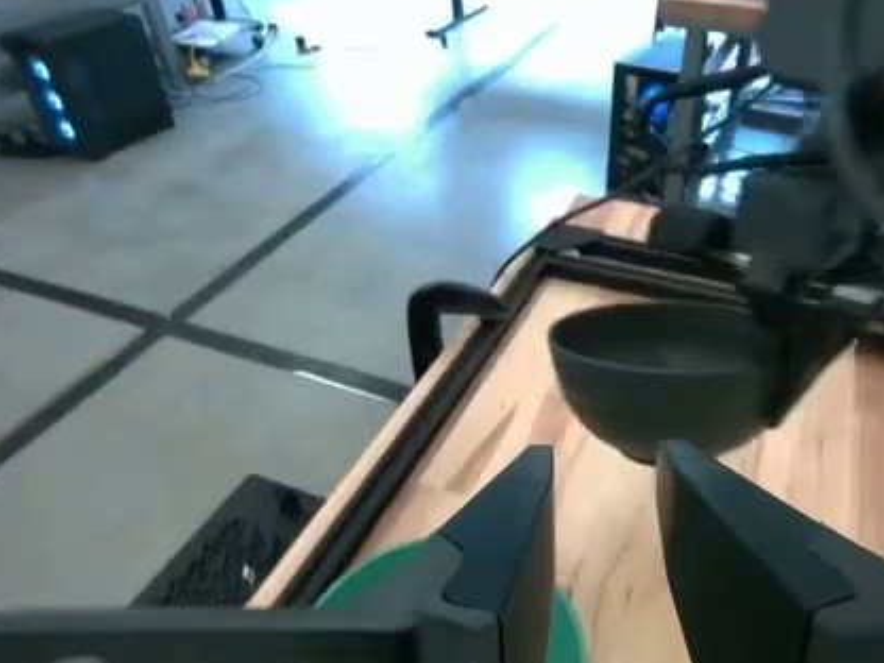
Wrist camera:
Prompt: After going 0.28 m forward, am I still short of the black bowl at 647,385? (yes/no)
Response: No

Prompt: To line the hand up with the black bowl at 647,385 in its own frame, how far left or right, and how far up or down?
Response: 4.1 cm to the right, 7.0 cm down

